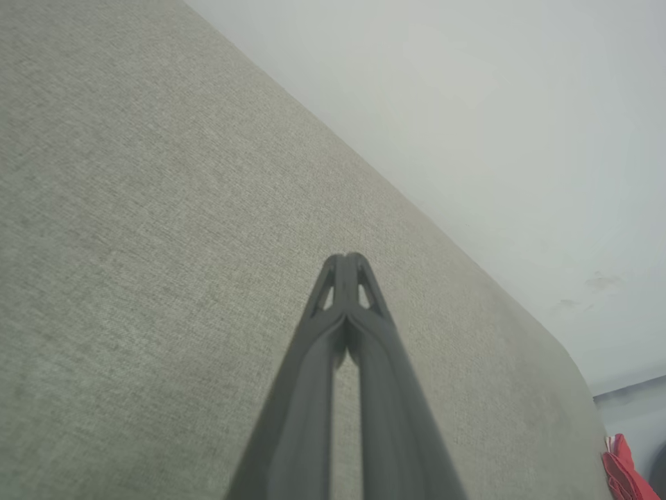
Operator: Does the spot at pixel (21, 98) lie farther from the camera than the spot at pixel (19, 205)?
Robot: yes
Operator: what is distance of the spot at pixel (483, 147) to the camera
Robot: 0.600 meters
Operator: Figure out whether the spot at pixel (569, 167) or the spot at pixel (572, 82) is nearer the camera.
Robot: the spot at pixel (572, 82)
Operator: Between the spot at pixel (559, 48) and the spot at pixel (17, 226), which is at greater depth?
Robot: the spot at pixel (559, 48)
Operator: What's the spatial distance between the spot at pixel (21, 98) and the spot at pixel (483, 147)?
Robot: 0.619 meters
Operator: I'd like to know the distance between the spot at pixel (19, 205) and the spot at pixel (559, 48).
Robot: 0.656 meters
